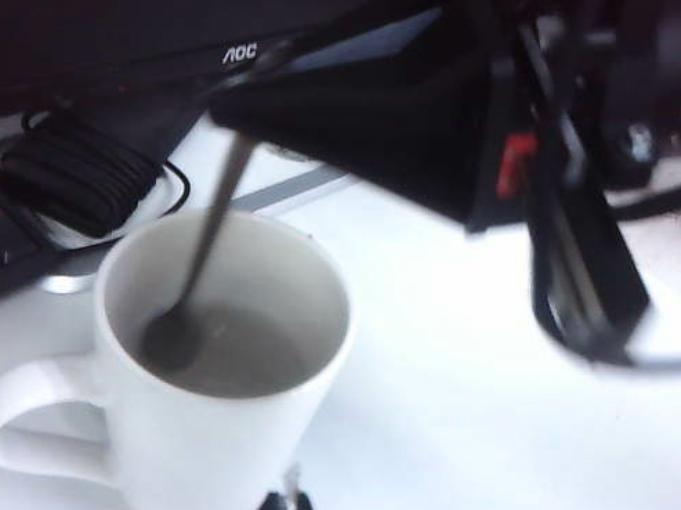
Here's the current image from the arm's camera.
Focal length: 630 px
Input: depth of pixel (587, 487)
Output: About 13.2 in.
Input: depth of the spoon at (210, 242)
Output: About 8.9 in.
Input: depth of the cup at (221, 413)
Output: About 6.9 in.
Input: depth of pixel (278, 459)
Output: About 8.7 in.
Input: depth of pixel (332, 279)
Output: About 8.7 in.
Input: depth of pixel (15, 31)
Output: About 10.5 in.
